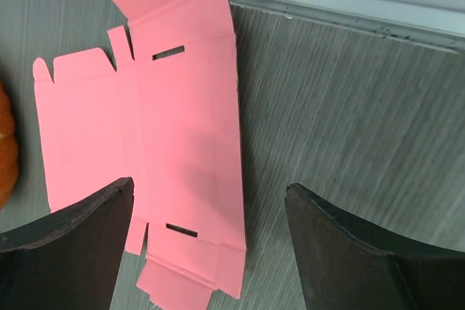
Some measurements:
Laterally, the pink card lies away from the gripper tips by 4.1 cm to the left.
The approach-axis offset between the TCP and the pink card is 8.4 cm.
